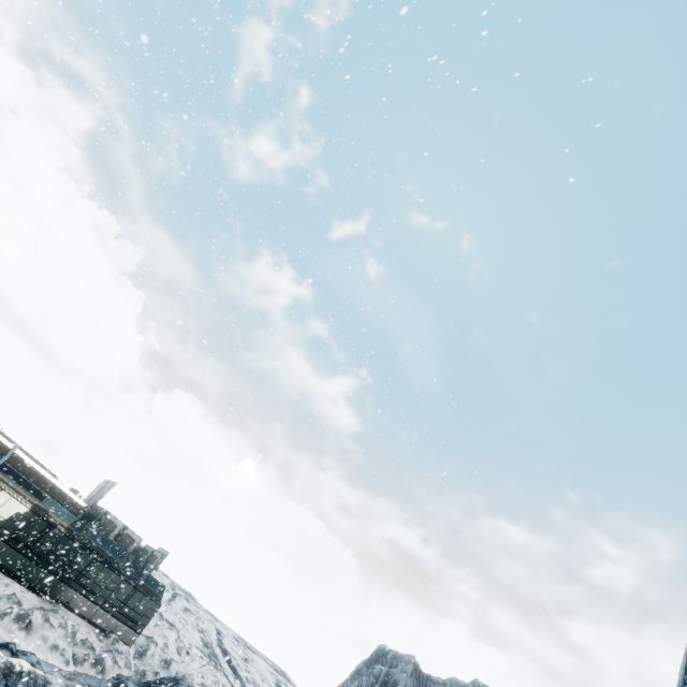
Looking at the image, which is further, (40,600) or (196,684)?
(196,684)

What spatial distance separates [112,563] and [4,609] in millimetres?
6696

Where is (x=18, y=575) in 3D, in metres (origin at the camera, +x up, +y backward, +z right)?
(-13.35, -19.73, -18.66)

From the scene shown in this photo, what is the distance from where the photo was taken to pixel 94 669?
59.1 ft

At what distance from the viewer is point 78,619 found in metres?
21.6

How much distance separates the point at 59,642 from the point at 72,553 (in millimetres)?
5246

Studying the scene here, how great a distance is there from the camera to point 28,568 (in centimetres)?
2008

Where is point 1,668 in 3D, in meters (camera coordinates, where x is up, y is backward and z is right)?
(-8.47, -8.96, -8.92)

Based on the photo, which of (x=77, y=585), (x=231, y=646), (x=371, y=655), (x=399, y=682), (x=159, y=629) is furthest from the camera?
(x=231, y=646)

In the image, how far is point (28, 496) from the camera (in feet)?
68.9

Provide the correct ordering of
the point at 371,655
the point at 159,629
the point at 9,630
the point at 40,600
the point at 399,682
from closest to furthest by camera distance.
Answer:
the point at 9,630
the point at 40,600
the point at 399,682
the point at 159,629
the point at 371,655

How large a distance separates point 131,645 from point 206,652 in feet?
59.4

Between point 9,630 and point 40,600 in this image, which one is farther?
point 40,600

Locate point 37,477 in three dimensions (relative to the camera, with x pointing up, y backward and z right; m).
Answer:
(-8.89, -22.86, -20.39)

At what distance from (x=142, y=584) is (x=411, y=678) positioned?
23534mm

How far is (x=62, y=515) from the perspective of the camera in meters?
22.2

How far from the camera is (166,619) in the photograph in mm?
34750

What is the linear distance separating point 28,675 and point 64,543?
15.1 meters

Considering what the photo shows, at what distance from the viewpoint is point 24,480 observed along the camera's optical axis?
2539 cm

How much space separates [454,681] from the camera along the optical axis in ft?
96.7

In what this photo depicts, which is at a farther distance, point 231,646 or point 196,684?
point 231,646

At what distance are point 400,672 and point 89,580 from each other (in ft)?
85.5

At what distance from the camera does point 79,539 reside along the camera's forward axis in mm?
21547
